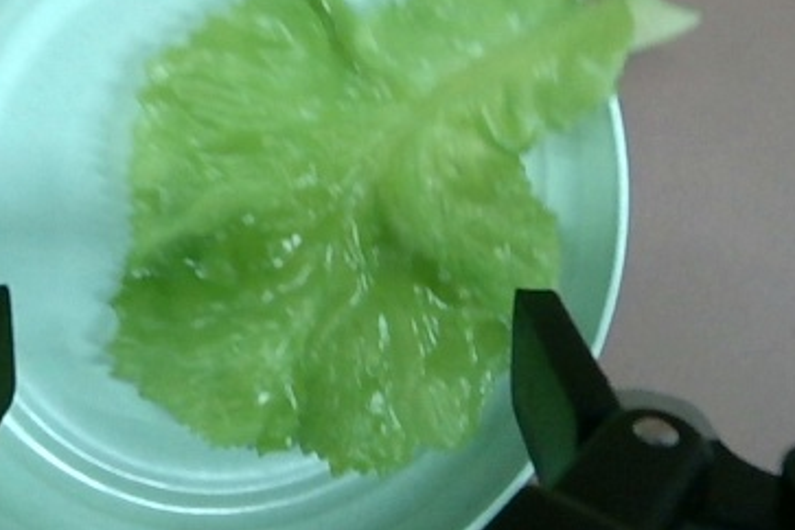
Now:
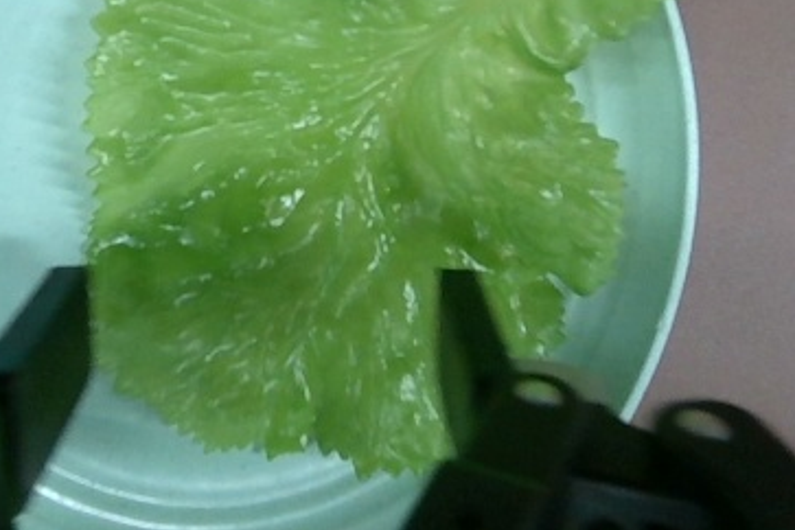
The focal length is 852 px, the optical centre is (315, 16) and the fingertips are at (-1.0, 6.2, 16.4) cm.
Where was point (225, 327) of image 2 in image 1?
[231, 347]
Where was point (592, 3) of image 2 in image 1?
[543, 98]
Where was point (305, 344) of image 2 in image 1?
[294, 363]
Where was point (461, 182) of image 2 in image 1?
[429, 236]
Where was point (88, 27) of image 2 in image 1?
[132, 97]
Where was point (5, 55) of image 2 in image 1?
[62, 115]
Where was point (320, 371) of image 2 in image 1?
[306, 385]
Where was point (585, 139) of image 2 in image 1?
[532, 209]
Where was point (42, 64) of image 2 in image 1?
[92, 123]
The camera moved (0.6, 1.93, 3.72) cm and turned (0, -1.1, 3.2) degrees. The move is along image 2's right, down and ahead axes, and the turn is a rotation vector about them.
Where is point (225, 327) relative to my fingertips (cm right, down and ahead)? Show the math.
In image 1: (231, 347)
Lens distortion: small
With the camera's turn undone = (231, 347) rotated by (0, 1.1, -3.2) degrees = (266, 350)
Shift in x = 266 - 225 = 41 px
Pixels from centre = 266 - 315 = -49 px
Depth = (focal length · move right - pixels from centre · move ahead) / shift = (852 · 0.6 - (-49) · 3.72) / 41 = (511.2 - (-182.28)) / 41 = 693.48 / 41 = 16.9 cm
Right of the camera = (x - centre x) · depth / focal length = (225 - 315) · 16.9 / 852 = -1.8 cm
Down from the camera = (y - centre y) · depth / focal length = (327 - 16) · 16.9 / 852 = 6.2 cm
Offset = (right, down, depth) - fingertips = (-1.8, 6.2, 16.9) - (-1.0, 6.2, 16.4) = (-0.8, 0.0, 0.5) cm
Between the fingers? yes
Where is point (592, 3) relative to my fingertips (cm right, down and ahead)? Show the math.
In image 1: (543, 98)
Lens distortion: small
With the camera's turn undone = (543, 98) rotated by (0, 1.1, -3.2) degrees = (565, 85)
Shift in y = 85 - 3 = 82 px
Pixels from centre = 85 - 16 = 69 px
Depth = (focal length · move down - pixels from centre · move ahead) / shift = (852 · 1.93 - 69 · 3.72) / 82 = (1644.36 - 256.68) / 82 = 1387.68 / 82 = 16.9 cm
Right of the camera = (x - centre x) · depth / focal length = (592 - 315) · 16.9 / 852 = 5.5 cm
Down from the camera = (y - centre y) · depth / focal length = (3 - 16) · 16.9 / 852 = -0.3 cm
Offset = (right, down, depth) - fingertips = (5.5, -0.3, 16.9) - (-1.0, 6.2, 16.4) = (6.5, -6.5, 0.5) cm
Between the fingers? no
